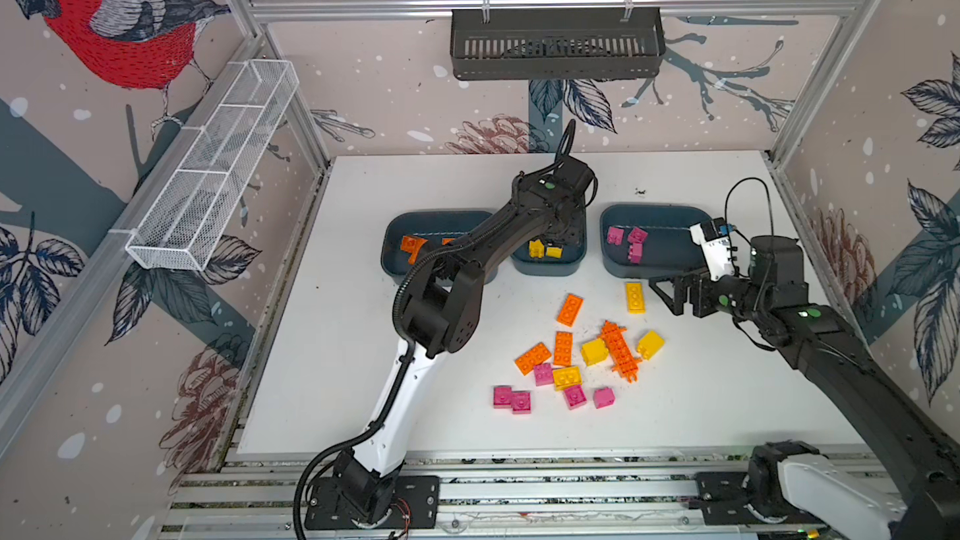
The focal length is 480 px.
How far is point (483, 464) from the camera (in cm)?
81.1
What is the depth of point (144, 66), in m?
0.736
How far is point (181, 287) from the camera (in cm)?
79.1
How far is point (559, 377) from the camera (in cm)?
87.4
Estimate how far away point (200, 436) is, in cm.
82.3
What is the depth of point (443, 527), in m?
0.731
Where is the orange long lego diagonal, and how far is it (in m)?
(539, 354), 0.899 m
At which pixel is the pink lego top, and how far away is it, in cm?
(637, 237), 106.1 cm
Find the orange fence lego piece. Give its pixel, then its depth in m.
(624, 358), 0.884 m
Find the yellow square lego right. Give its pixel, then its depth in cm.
(649, 345), 89.7 cm
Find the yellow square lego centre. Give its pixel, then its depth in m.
(593, 353), 0.885 m
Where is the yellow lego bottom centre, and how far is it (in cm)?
(569, 377), 87.2 cm
